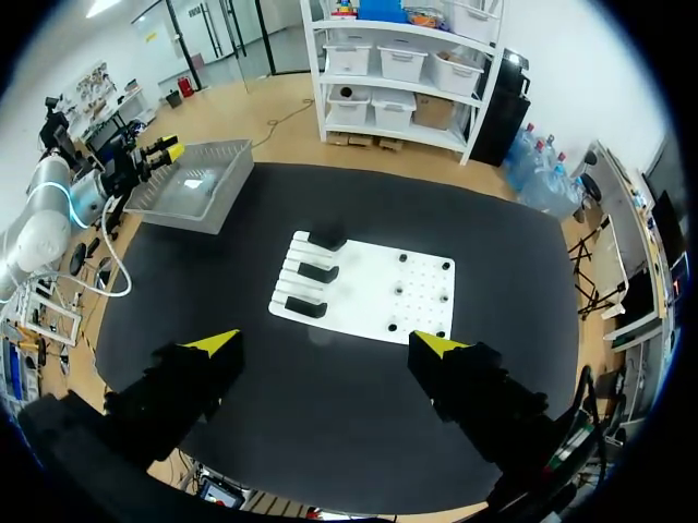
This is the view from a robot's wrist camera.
distance camera to the board at (365, 286) (metres): 0.37
distance camera to the grey box at (194, 185) (metres): 0.52
distance camera to the spot at pixel (363, 60) (metres): 1.04
distance camera to the spot at pixel (421, 114) (metres): 1.41
distance camera to the spot at pixel (339, 108) (metres): 1.40
